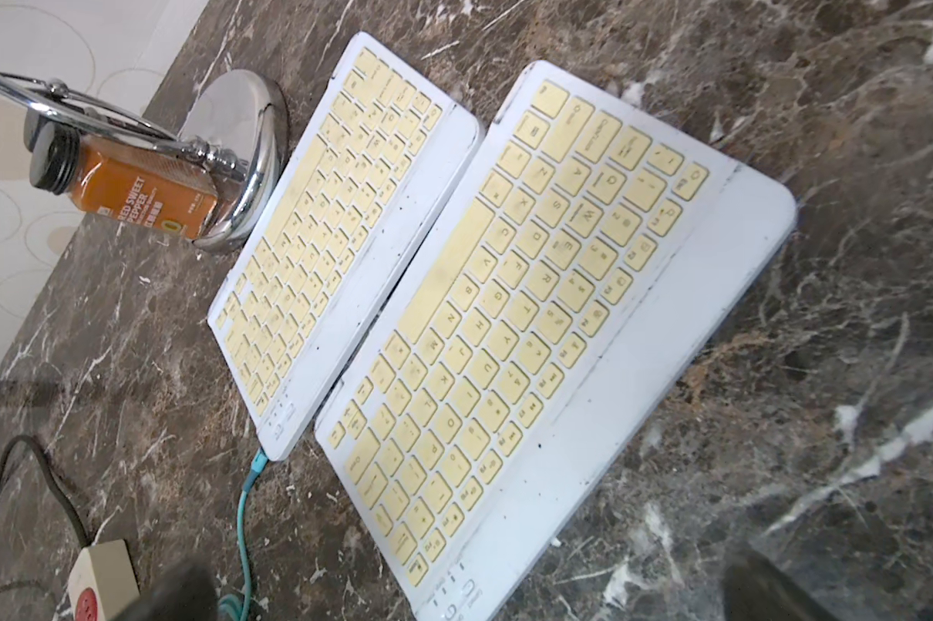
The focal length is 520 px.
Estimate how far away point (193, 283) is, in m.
0.46
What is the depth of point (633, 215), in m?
0.23
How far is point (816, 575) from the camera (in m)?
0.17
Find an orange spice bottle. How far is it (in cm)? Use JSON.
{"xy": [126, 183], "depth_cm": 35.3}
